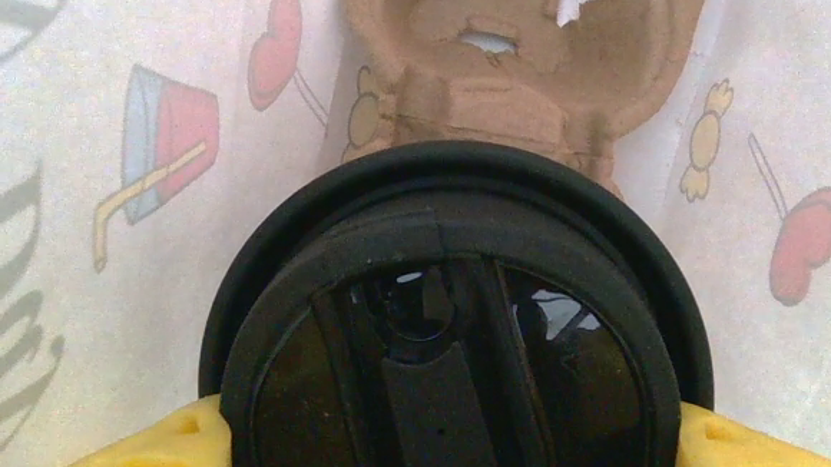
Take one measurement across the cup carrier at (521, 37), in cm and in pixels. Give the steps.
Real span ≈ 10.0 cm
Edge pixels: (360, 37), (692, 37)
Span in pixels = 692 - 360 = 332 px
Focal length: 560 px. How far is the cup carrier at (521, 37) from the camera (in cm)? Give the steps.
Distance = focal length * real span / span in pixels = 560 * 10.0 / 332 = 16.9 cm
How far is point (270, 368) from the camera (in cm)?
7.8
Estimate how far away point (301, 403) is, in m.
0.079
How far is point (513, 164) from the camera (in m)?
0.088
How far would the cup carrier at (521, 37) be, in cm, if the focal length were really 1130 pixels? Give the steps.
Distance = focal length * real span / span in pixels = 1130 * 10.0 / 332 = 34.0 cm
